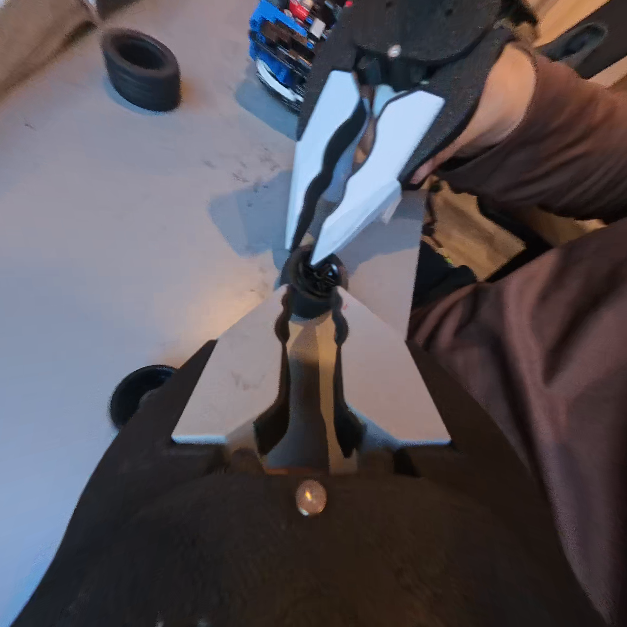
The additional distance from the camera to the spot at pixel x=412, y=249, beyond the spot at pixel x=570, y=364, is 2.7 in.
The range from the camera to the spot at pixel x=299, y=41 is 7.9 in.
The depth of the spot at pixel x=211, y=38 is 9.4 in.
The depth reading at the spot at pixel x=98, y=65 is 7.0 in.
